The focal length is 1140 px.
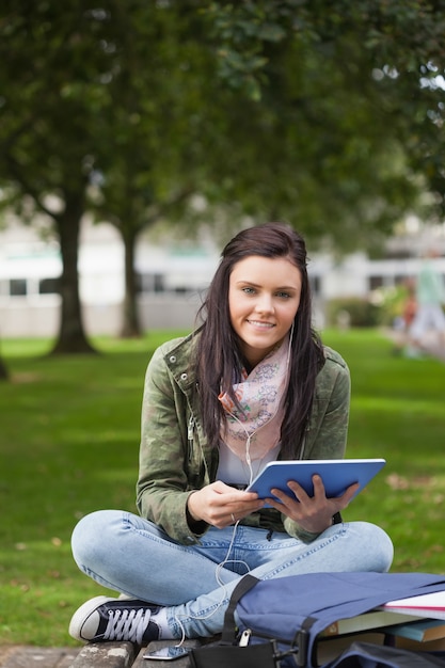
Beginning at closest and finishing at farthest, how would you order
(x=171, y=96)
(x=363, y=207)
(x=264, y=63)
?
(x=264, y=63) < (x=171, y=96) < (x=363, y=207)

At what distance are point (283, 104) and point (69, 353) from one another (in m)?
13.4

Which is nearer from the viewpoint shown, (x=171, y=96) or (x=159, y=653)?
(x=159, y=653)

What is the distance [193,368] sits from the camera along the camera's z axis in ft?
12.1

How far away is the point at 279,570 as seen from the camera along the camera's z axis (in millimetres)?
3617

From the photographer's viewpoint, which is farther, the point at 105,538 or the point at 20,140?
the point at 20,140

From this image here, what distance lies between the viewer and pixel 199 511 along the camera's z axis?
348cm

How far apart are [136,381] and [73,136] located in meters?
4.23

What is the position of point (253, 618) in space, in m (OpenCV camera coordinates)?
(0.09, 0.78, 3.14)

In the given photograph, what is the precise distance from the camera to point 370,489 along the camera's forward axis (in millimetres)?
8398

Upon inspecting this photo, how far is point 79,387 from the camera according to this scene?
17.1 meters

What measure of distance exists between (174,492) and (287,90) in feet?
36.3

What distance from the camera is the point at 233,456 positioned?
374 cm

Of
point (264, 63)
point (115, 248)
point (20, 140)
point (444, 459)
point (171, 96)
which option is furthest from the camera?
point (115, 248)

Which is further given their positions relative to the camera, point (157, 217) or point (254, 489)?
point (157, 217)

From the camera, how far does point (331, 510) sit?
3.44 metres

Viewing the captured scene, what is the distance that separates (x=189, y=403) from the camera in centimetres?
371

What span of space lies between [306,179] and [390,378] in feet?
15.2

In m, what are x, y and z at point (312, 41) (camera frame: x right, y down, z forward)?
(0.55, -1.81, 7.06)

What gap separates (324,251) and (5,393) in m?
22.0

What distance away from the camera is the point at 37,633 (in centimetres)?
487

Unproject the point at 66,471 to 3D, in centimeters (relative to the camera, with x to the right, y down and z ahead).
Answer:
(-128, 113, 939)

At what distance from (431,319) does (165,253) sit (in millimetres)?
29003
